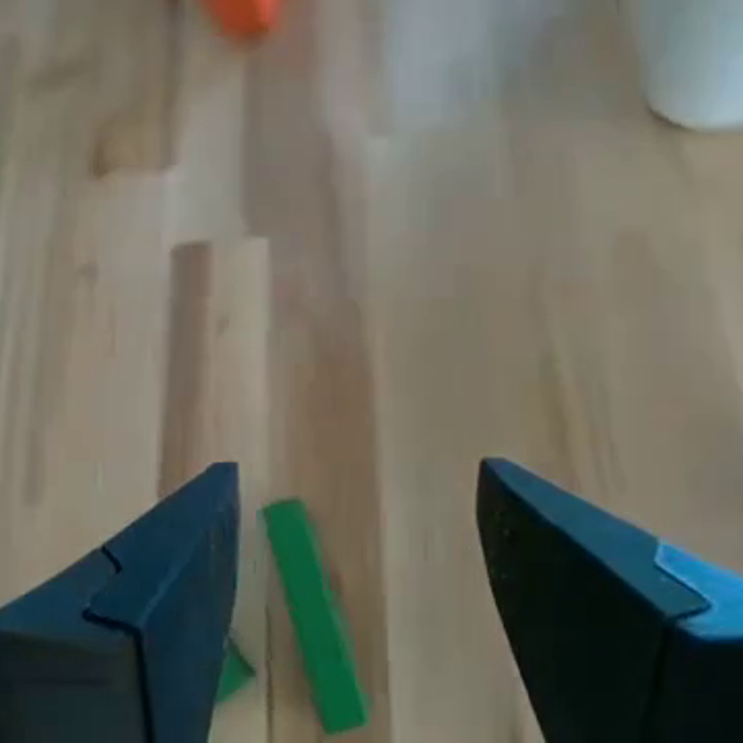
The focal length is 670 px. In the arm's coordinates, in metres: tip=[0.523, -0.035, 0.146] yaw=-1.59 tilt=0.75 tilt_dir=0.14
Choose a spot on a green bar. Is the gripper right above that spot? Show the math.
Green bar: pixel (314, 607)
Going straight down, the gripper lands at: (390, 575)
Error right in the picture ≈ -0.026 m
Error up in the picture ≈ -0.011 m
Picture right, in the arm's axes = (cos(yaw), sin(yaw)) = (cos(-1.59), sin(-1.59)) = (-0.019, -1.000)
Picture up, in the arm's axes = (-sin(yaw), cos(yaw)) = (1.000, -0.019)
Move = error right × picture right + error up × picture up = -0.026 × (-0.019, -1.000) + (-0.011) × (1.000, -0.019) = (-0.011, 0.026) m
New position = tip + move = (0.523, -0.035) + (-0.011, 0.026) = (0.512, -0.009) m
Distance to move = √((-0.011)² + 0.026²) = 0.028 m
Lined up (within 0.02 m)? 0.028 ≥ 0.02, so no
